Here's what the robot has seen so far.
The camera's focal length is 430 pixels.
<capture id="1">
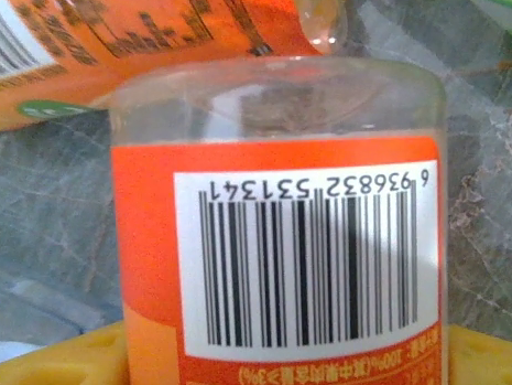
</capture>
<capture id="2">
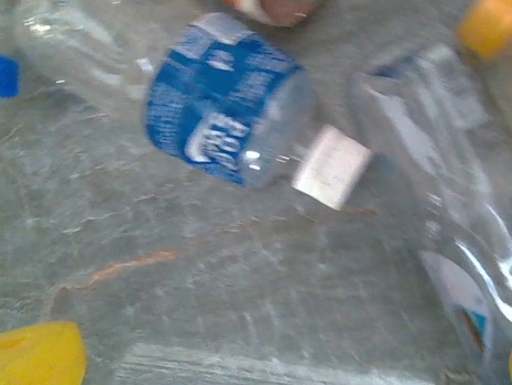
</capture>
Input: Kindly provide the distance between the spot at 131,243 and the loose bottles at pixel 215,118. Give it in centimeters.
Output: 11.1
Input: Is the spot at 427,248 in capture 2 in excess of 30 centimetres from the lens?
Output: No
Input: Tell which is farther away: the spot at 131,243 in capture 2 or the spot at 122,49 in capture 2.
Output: spot at 131,243 in capture 2
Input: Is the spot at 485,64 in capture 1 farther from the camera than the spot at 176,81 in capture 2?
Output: No
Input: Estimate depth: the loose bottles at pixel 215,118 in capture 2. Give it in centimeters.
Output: 16.5
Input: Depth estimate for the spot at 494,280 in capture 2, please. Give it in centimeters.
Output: 15.8
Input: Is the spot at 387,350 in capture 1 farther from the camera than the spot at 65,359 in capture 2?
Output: No
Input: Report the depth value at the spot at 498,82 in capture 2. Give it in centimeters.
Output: 16.9
